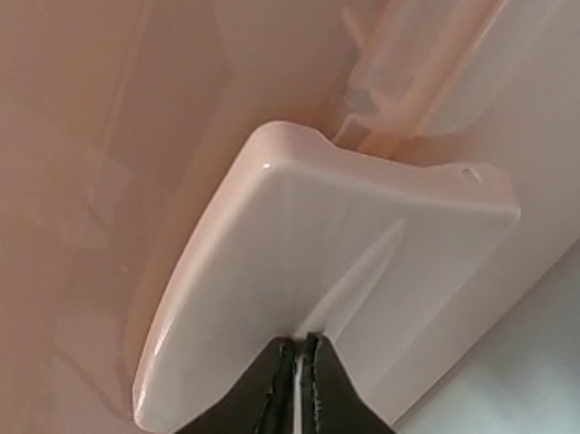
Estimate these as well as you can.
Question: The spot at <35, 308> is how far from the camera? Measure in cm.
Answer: 16.2

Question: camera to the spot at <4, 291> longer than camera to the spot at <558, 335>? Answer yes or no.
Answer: no

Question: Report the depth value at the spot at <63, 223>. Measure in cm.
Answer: 14.5

